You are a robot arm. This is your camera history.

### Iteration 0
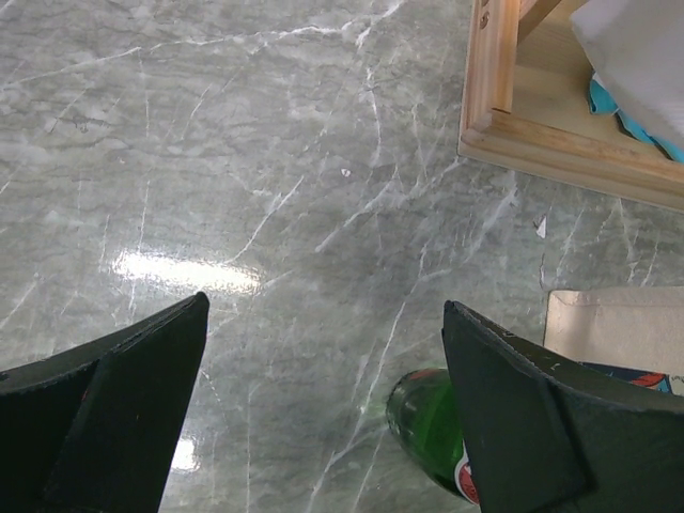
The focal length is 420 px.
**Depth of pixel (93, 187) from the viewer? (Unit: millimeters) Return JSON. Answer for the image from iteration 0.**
{"value_mm": 284}


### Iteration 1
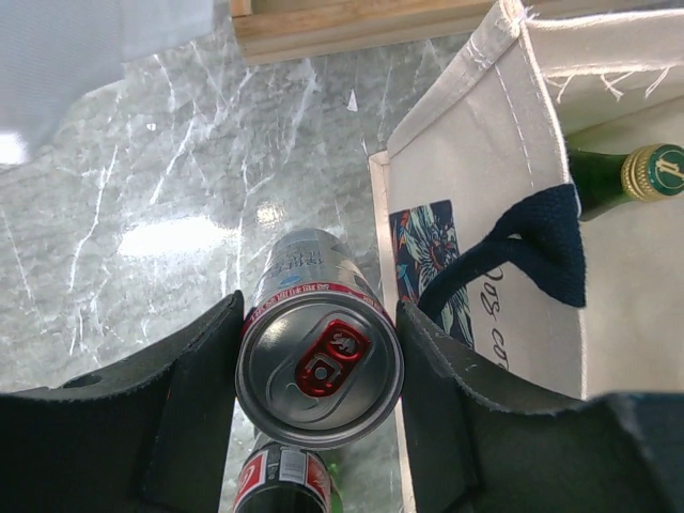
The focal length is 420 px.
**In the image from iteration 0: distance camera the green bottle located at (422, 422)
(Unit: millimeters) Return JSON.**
{"value_mm": 242}

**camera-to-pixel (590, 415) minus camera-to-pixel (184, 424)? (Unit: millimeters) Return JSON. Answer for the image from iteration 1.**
{"value_mm": -47}


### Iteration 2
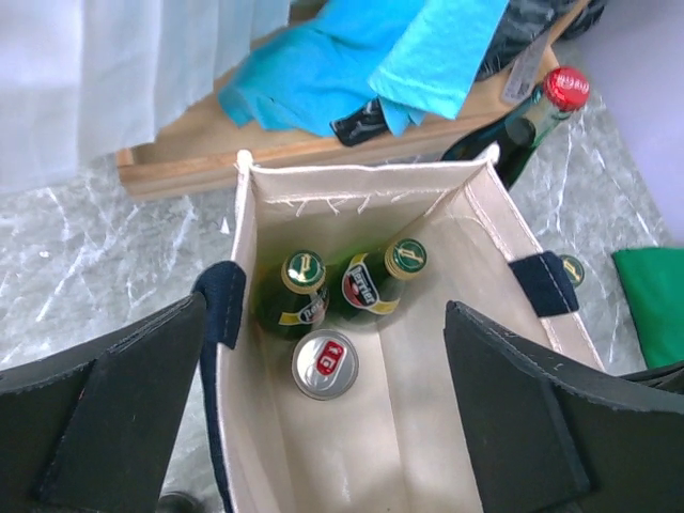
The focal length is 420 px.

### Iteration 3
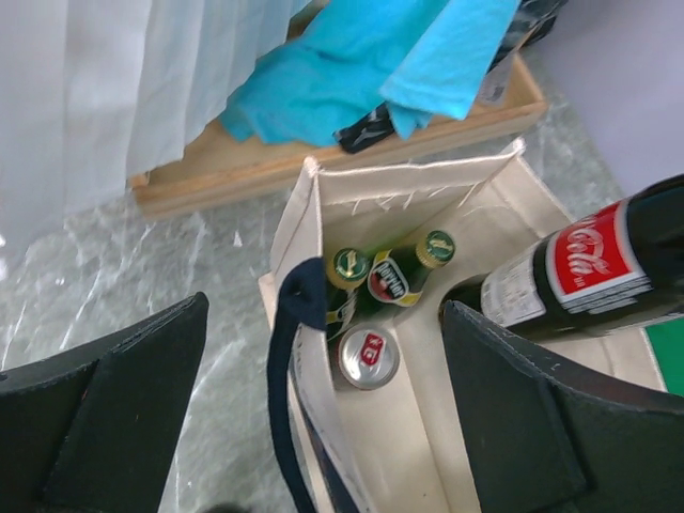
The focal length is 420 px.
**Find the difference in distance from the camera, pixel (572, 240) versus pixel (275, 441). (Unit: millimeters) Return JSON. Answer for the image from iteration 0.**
{"value_mm": 76}

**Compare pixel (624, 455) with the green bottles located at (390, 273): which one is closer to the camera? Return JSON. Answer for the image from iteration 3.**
{"value": "pixel (624, 455)"}

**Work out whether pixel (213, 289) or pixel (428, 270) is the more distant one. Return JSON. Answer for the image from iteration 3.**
{"value": "pixel (213, 289)"}

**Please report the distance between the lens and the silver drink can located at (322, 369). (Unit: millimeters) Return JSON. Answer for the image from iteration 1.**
{"value_mm": 124}

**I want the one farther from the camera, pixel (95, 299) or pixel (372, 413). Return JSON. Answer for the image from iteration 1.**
{"value": "pixel (95, 299)"}

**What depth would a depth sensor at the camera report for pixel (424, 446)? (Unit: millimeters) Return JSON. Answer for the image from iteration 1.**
{"value_mm": 100}

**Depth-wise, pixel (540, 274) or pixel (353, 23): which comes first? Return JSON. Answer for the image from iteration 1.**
{"value": "pixel (540, 274)"}

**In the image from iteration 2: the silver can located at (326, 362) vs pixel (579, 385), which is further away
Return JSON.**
{"value": "silver can located at (326, 362)"}

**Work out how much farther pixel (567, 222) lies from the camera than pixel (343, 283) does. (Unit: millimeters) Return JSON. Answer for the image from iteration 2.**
{"value_mm": 200}

